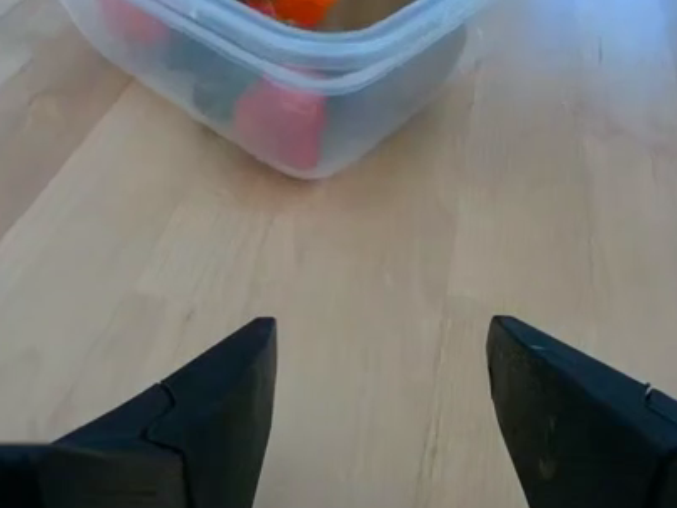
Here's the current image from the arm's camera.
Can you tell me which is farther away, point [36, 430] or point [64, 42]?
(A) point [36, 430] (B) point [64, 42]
B
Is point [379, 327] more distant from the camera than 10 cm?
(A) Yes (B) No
A
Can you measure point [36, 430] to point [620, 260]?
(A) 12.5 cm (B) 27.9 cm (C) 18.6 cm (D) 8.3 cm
C
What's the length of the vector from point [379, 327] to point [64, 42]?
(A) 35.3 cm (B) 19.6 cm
B
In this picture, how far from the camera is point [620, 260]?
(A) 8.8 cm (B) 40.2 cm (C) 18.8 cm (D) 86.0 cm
C
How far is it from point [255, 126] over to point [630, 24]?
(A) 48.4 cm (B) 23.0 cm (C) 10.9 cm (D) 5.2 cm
B
